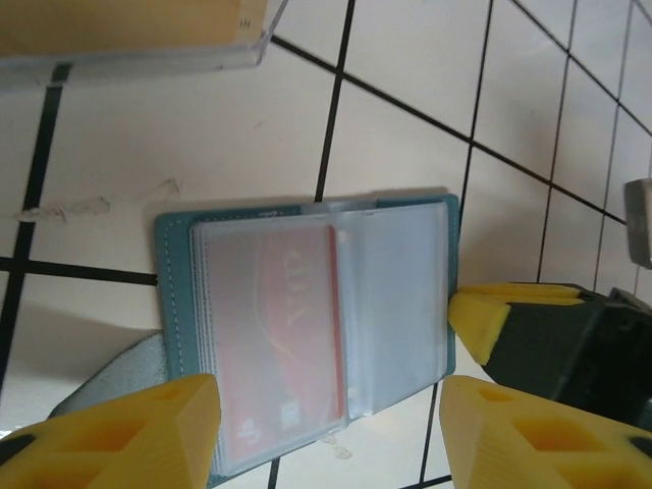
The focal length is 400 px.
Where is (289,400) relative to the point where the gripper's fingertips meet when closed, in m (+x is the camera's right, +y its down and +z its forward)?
(-0.015, 0.027, 0.067)

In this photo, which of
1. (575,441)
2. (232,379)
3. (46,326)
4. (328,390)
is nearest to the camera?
(575,441)

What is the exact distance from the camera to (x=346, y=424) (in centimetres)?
18.1

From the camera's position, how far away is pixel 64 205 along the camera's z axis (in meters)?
0.12

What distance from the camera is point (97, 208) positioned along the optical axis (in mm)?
127

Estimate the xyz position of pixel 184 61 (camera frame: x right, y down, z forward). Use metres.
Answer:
(-0.047, -0.063, 0.136)

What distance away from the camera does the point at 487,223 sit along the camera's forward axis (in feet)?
0.82

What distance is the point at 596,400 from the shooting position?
17.8 cm

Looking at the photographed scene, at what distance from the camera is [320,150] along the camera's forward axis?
0.17 m

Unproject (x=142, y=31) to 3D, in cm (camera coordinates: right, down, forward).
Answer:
(-5.3, -6.3, 11.7)

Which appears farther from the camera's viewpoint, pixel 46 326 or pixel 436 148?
pixel 436 148

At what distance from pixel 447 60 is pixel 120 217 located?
7.29 inches

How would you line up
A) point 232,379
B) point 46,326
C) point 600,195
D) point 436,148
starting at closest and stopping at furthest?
1. point 46,326
2. point 232,379
3. point 436,148
4. point 600,195

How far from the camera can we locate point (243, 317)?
148 mm

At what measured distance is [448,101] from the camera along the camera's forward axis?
0.22 metres

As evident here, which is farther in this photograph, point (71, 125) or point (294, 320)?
point (294, 320)

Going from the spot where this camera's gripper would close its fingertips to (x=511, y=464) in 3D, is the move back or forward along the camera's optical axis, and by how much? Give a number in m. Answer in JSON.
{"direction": "back", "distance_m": 0.033}

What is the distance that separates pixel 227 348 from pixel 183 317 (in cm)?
2.0

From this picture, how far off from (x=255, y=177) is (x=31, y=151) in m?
0.07

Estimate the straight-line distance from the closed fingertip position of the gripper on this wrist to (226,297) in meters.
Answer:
0.06

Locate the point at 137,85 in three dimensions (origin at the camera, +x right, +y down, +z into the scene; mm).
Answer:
(-61, -53, 131)

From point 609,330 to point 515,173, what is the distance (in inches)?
4.89

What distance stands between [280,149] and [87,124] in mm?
68

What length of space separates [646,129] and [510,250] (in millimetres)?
266

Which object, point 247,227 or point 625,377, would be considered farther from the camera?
point 625,377

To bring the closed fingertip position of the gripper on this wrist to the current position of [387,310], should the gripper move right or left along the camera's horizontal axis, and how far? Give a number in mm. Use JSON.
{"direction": "right", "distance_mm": 28}

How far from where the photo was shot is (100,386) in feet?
0.41
